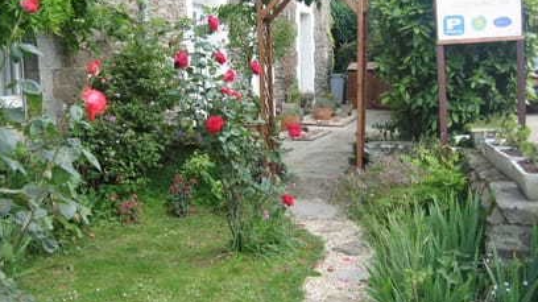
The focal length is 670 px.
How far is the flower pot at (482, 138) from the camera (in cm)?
632.8
